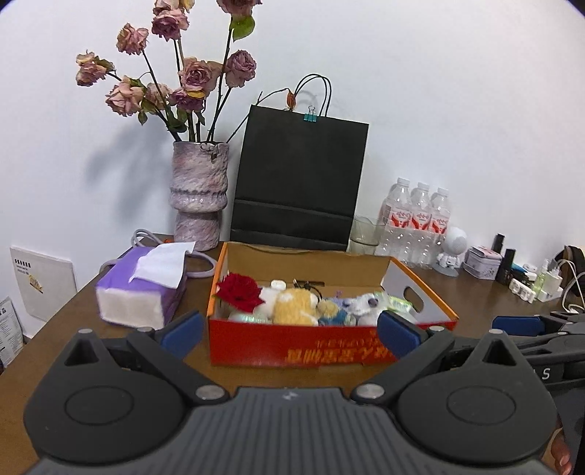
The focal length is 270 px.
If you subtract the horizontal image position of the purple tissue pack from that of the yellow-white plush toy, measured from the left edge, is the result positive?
Yes

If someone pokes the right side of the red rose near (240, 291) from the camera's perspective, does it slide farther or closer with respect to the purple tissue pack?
Closer

